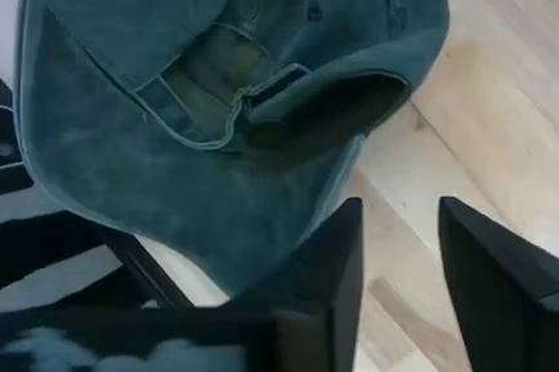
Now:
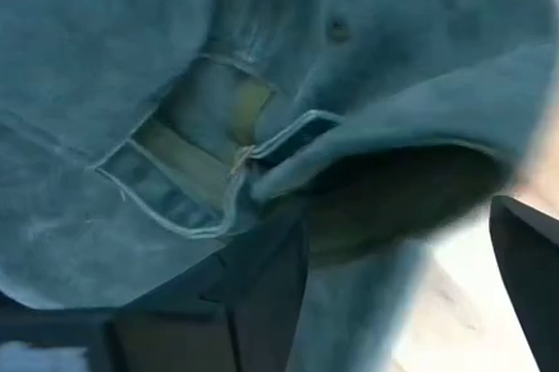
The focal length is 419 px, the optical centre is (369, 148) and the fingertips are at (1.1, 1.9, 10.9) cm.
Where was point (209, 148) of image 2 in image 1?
[210, 90]
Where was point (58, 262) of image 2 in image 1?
[82, 165]
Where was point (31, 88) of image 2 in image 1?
[109, 27]
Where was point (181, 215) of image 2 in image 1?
[191, 134]
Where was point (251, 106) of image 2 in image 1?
[246, 61]
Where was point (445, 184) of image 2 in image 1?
[372, 103]
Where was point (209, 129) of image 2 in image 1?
[210, 77]
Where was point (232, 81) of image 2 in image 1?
[233, 43]
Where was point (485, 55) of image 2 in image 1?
[405, 36]
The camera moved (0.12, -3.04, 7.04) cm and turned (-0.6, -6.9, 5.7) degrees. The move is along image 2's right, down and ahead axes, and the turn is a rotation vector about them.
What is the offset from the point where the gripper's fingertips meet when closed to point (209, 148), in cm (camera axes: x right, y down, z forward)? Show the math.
Match in image 1: (210, 90)
Lens distortion: small
Without the rotation = (210, 90) rotated by (0.6, 6.9, -5.7) degrees = (260, 101)
Parallax in x = 260 - 209 = 51 px
Pixels from centre = 260 - 369 = -109 px
Depth = (focal length · move right - pixels from centre · move ahead) / parallax = (419 · 0.12 - (-109) · 7.04) / 51 = (50.28 - (-767.36)) / 51 = 817.64 / 51 = 16.0 cm
Right of the camera = (x - centre x) · depth / focal length = (209 - 369) · 16.0 / 419 = -6.1 cm
Down from the camera = (y - centre y) · depth / focal length = (148 - 148) · 16.0 / 419 = 0.0 cm
Offset = (right, down, depth) - fingertips = (-6.1, 0.0, 16.0) - (1.1, 1.9, 10.9) = (-7.2, -1.9, 5.1) cm
If I closed now, would that point be between the fingertips? no
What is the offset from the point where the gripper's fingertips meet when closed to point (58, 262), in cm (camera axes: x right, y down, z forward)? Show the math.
Match in image 1: (82, 165)
Lens distortion: small
Without the rotation = (82, 165) rotated by (0.6, 6.9, -5.7) degrees = (153, 184)
Parallax in x = 153 - 58 = 95 px
Pixels from centre = 153 - 369 = -216 px
Depth = (focal length · move right - pixels from centre · move ahead) / parallax = (419 · 0.12 - (-216) · 7.04) / 95 = (50.28 - (-1520.64)) / 95 = 1570.92 / 95 = 16.5 cm
Right of the camera ≈ -12.4 cm
Down from the camera ≈ 4.6 cm
Offset = (right, down, depth) - fingertips = (-12.4, 4.6, 16.5) - (1.1, 1.9, 10.9) = (-13.5, 2.7, 5.6) cm
If I closed now, would that point be between the fingertips? no
